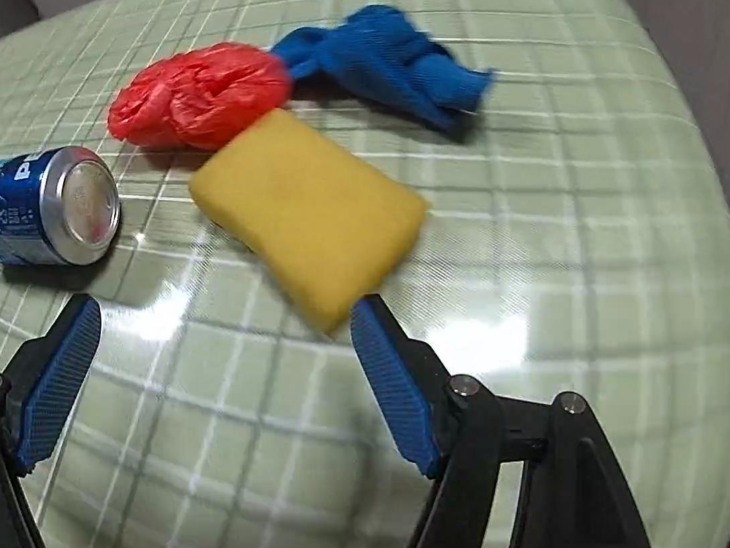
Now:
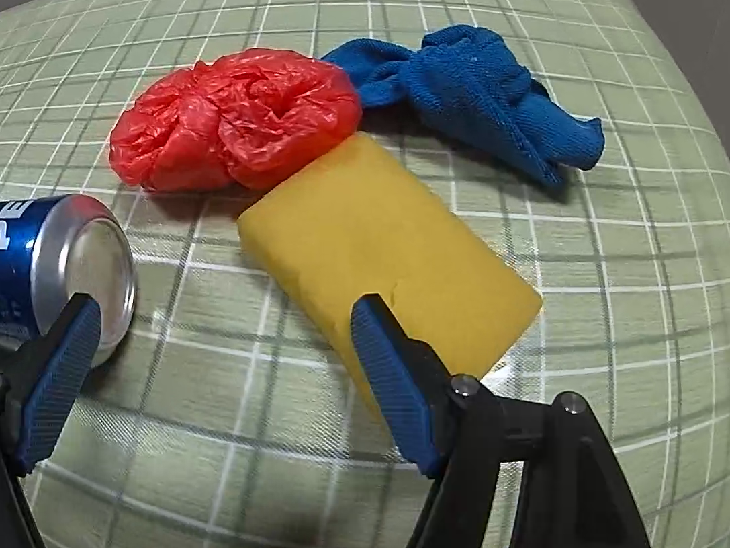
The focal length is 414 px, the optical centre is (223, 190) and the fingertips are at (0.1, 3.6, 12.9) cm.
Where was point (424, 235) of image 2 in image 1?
[328, 174]
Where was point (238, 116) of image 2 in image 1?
[184, 95]
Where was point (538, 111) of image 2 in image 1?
[432, 67]
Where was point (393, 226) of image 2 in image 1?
[303, 170]
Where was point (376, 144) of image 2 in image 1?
[296, 109]
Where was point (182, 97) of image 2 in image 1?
[155, 80]
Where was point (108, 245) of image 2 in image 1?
[97, 180]
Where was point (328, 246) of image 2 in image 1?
[252, 187]
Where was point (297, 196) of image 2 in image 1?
[229, 153]
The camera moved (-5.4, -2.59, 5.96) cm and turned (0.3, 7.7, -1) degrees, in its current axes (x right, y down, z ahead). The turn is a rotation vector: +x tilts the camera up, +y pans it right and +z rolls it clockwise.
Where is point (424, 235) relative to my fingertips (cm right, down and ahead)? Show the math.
Same point in image 1: (328, 174)
Lens distortion: too large to triangulate
Depth by eye ≈ 12.6 cm
Right of the camera ≈ 6.7 cm
Down from the camera ≈ 1.5 cm
From the fingertips = (right, down, depth) − fingertips = (6.7, 1.5, 12.6) − (0.1, 3.6, 12.9) = (6.6, -2.1, -0.3) cm
Is that point where the fingertips would close? no
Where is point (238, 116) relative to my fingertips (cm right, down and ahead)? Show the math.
Same point in image 1: (184, 95)
Lens distortion: small
Corrected for the turn = (184, 95) rotated by (-0.3, -7.7, 1) degrees = (129, 94)
Parallax in x = 129 − 238 = -109 px
Pixels from centre = 129 − 223 = -94 px
Depth = (focal length × move right − pixels from centre × move ahead) ÷ parallax = (414 × (-5.4) − (-94) × 5.96) ÷ (-109) = (-2235.6 − (-560.24)) ÷ (-109) = -1675.36 ÷ (-109) = 15.4 cm
Right of the camera = (x − centre x) × depth ÷ focal length = (238 − 223) × 15.4 ÷ 414 = 0.6 cm
Down from the camera = (y − centre y) × depth ÷ focal length = (116 − 190) × 15.4 ÷ 414 = -2.8 cm
From the fingertips = (right, down, depth) − fingertips = (0.6, -2.8, 15.4) − (0.1, 3.6, 12.9) = (0.5, -6.4, 2.5) cm
Is that point where the fingertips would close? no
